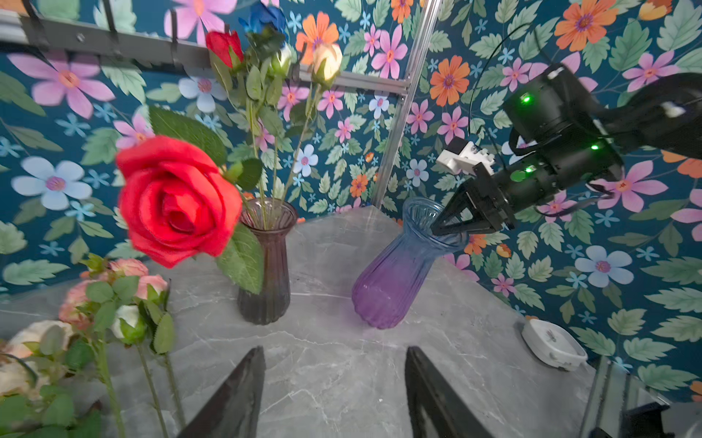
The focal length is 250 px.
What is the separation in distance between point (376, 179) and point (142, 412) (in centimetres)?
85.4

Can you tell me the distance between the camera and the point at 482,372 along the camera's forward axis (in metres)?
0.49

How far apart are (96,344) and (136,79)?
1.297ft

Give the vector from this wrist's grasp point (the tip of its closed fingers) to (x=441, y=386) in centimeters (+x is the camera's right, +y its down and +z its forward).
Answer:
(3.0, -0.5, -2.4)

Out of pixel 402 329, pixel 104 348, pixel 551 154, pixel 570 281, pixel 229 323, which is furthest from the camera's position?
pixel 570 281

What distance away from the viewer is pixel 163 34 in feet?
1.32

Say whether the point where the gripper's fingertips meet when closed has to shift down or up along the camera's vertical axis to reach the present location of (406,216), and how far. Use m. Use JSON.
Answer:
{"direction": "up", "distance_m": 0.056}

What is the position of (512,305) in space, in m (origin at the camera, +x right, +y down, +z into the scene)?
(0.515, 0.238, 0.728)

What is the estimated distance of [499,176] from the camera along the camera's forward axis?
32.0 cm

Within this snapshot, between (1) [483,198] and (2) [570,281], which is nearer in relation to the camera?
(1) [483,198]

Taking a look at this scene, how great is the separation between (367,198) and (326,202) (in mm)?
211

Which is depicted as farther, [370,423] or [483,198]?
[370,423]

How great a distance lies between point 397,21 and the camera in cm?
66.6

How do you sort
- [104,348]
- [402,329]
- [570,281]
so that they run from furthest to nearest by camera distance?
[570,281] → [402,329] → [104,348]

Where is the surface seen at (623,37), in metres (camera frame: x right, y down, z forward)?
(0.534, -0.322, 0.460)

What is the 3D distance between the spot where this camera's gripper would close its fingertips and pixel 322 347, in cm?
40.9

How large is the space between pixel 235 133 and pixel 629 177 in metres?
0.83

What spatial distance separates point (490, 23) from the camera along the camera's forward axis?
0.61 m

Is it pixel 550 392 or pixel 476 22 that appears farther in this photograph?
pixel 476 22

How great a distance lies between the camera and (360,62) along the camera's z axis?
0.66 m

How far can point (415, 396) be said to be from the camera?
0.271 ft

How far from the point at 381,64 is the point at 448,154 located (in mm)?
455

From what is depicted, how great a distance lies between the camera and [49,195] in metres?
0.41

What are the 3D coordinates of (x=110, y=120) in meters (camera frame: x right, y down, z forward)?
(-0.388, -0.160, 0.416)

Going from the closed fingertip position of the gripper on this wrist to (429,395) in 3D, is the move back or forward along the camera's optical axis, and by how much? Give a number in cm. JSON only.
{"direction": "back", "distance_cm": 2.5}

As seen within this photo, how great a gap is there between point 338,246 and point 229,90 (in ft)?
1.51

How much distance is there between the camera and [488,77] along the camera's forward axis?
640 mm
